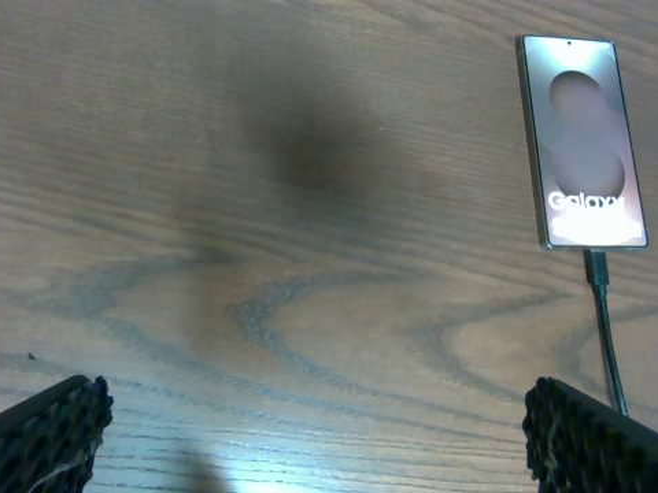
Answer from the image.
Depth to point x=479, y=415, please. Answer in cm. Answer in JSON. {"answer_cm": 26.9}
Quick one: depth of point x=424, y=211? Answer in cm. Answer in JSON. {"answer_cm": 28.9}
Is point x=128, y=418 more in the foreground than point x=298, y=180? Answer in JSON. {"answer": true}
Tell me if point x=111, y=134 is nearer to the camera than 40cm. Answer in JSON. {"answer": true}
i need the depth for point x=606, y=323
Answer in cm. Answer in JSON. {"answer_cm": 29.5}
Work out how far point x=491, y=301 is from the camera's viewpoint. Answer in cm. Answer in JSON. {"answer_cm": 28.5}
Please determine how far apart point x=298, y=180 and point x=128, y=418 are. Answer in cm. Answer in JSON. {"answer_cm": 16.5}
